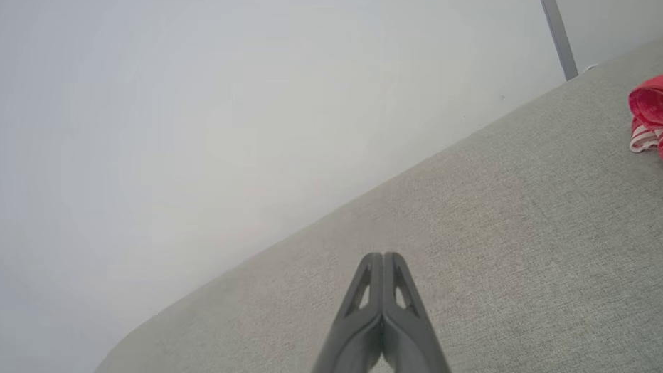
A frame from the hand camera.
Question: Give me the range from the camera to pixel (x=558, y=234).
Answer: around 8.5 in

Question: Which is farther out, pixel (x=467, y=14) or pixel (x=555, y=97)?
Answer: pixel (x=467, y=14)

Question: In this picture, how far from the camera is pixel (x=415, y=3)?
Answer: around 21.4 in

